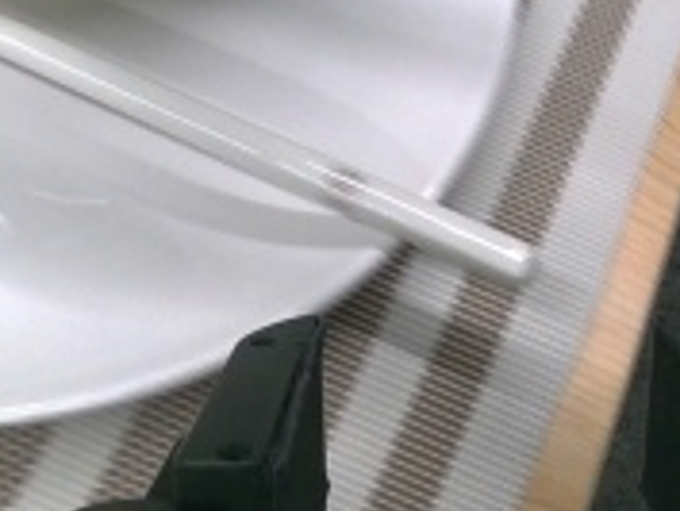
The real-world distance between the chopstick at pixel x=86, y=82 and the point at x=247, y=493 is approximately 11 cm.
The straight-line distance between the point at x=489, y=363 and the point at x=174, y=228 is 7 cm.
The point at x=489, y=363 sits 16 cm from the camera.
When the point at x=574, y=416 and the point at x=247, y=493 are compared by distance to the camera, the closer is the point at x=247, y=493.
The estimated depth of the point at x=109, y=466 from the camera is 15 cm.
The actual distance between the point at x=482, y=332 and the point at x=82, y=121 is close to 9 cm.
